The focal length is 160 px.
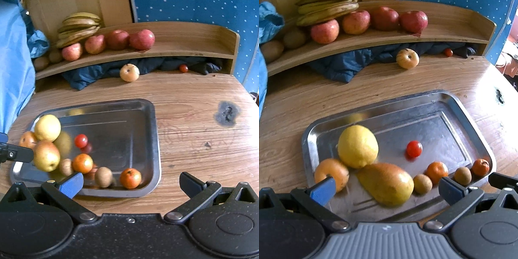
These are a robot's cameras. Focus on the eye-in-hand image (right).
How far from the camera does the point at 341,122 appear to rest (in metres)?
0.269

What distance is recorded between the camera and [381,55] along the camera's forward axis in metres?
0.354

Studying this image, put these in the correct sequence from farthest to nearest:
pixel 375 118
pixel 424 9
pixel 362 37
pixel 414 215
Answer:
1. pixel 424 9
2. pixel 362 37
3. pixel 375 118
4. pixel 414 215

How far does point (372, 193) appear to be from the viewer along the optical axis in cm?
19.2

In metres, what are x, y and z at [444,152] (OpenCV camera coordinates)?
(0.094, 0.038, 0.261)

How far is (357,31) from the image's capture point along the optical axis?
30.9 centimetres

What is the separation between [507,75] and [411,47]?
161.4 cm

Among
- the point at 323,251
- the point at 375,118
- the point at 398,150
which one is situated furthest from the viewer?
the point at 375,118

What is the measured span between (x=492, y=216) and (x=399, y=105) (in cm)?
25.3

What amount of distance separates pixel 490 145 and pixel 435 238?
11.38 inches

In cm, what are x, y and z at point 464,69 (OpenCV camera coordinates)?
(20.9, -16.9, 39.2)

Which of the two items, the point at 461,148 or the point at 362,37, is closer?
the point at 461,148

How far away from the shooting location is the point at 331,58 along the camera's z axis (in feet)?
1.023

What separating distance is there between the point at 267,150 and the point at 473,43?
607mm

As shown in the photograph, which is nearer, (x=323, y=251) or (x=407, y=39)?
(x=323, y=251)

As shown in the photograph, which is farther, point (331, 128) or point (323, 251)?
point (331, 128)

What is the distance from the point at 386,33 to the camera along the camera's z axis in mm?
336

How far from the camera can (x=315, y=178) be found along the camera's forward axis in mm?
190

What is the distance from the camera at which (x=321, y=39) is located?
0.907ft

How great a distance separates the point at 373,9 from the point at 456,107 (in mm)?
309

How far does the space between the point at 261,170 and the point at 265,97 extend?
18.7 cm

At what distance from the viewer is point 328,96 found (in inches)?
12.13

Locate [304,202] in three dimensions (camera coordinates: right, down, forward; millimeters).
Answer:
(-46, 39, 72)
